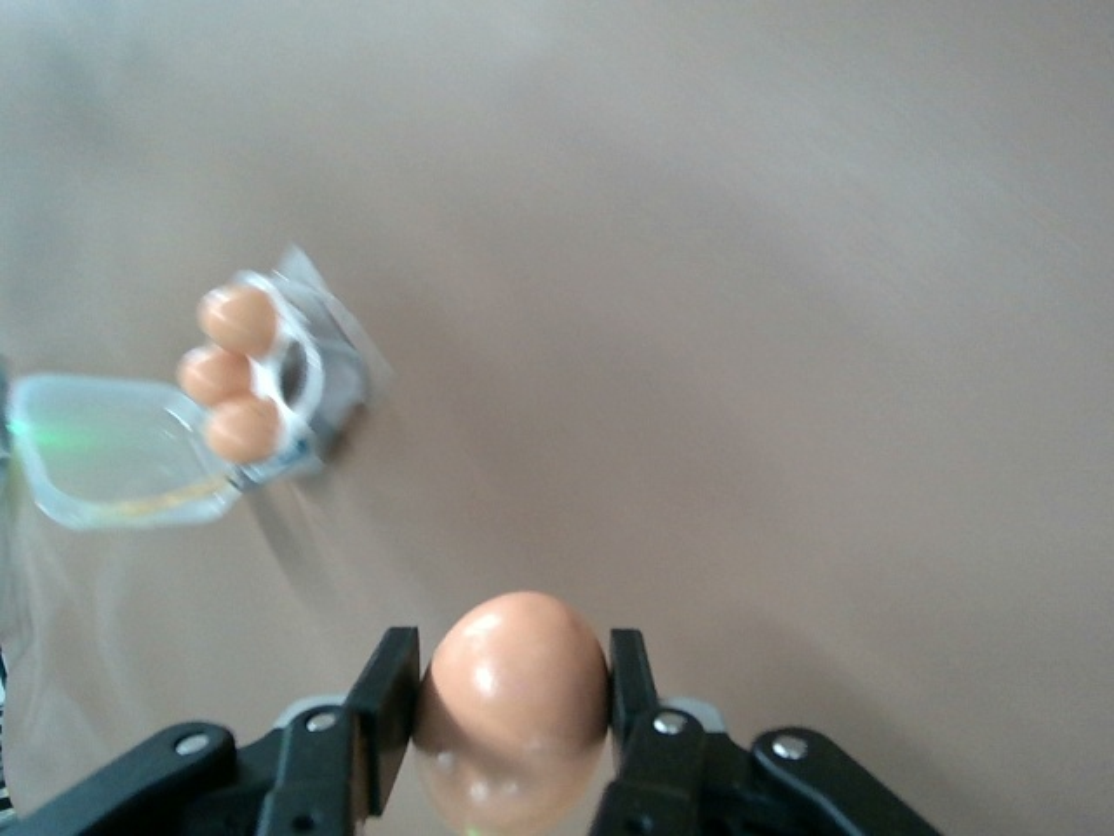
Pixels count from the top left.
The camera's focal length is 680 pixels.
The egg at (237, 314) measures 4.4 centimeters across.
